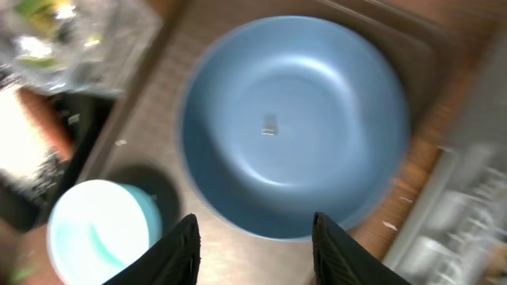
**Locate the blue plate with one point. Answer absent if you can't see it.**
(293, 119)

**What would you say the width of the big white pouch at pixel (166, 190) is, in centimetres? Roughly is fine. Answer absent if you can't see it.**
absent

